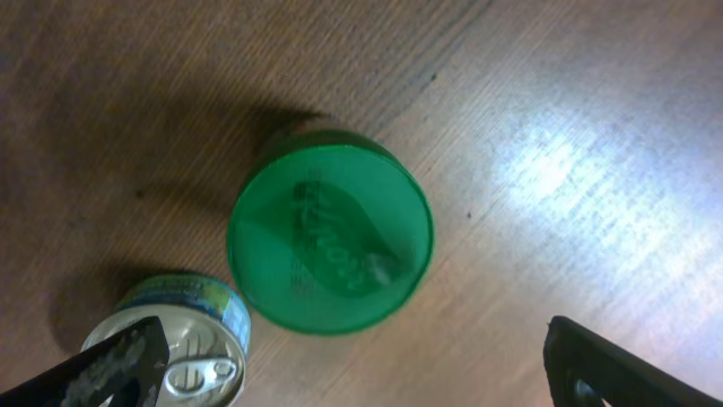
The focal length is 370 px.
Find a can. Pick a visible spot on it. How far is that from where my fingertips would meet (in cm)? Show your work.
Where the fingertips would meet: at (357, 337), depth ~ 9.5 cm
Can: at (199, 309), depth ~ 17.2 cm
Ahead = object depth - fingertip depth = 17.2 - 9.5 = 7.7 cm
Right of the fingertips ~ -7.5 cm
Down from the fingertips ~ 1.5 cm
Total distance = sqrt(ahead**2 + right**2 + down**2) = sqrt(7.7**2 + (-7.5)**2 + 1.5**2) = 10.9 cm
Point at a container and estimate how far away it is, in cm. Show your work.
Location: (332, 230)
Edges: (242, 190), (421, 280)
Span in pixels = sqrt((421 - 242)**2 + (280 - 190)**2) = 200 px
Physical span ~ 6.5 cm
Distance from the camera = focal length * physical span / span in pixels = 370 * 6.5 / 200 = 12.0 cm
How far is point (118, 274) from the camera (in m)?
0.192
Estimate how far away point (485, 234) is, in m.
0.221
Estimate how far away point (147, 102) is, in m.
0.169
